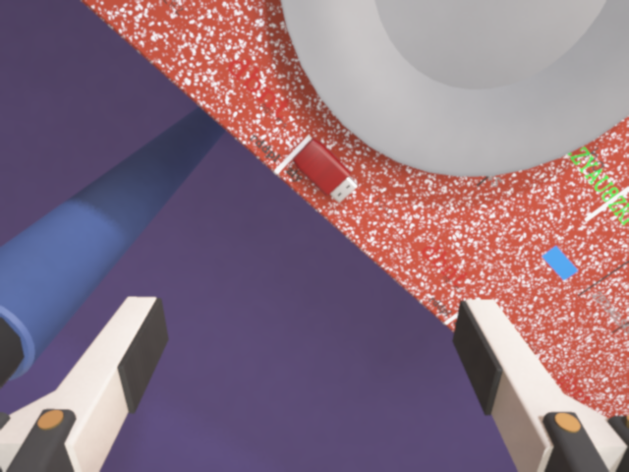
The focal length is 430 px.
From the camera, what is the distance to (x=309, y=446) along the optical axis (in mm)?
1685

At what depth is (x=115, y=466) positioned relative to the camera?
1.74 meters

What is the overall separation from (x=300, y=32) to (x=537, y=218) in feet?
0.69

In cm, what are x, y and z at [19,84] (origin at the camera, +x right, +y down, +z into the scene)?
(-74.9, -38.5, 108.5)

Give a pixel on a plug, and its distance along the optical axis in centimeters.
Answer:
[324,170], 28.4 centimeters

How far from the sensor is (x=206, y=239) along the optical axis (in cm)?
128.1

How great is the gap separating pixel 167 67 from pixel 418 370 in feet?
4.75

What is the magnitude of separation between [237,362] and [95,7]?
1.38 metres

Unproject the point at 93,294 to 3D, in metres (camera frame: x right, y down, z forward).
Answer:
(-0.705, 0.187, 1.367)

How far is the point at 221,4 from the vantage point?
0.25 meters

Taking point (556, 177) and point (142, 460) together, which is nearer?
point (556, 177)

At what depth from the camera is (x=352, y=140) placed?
0.29 m

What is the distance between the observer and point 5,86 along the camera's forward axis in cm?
108.7

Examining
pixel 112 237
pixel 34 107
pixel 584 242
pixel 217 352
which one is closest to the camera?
pixel 584 242

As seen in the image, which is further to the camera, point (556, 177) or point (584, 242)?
point (584, 242)

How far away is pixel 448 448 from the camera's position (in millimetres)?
1692

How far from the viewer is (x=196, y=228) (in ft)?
4.15
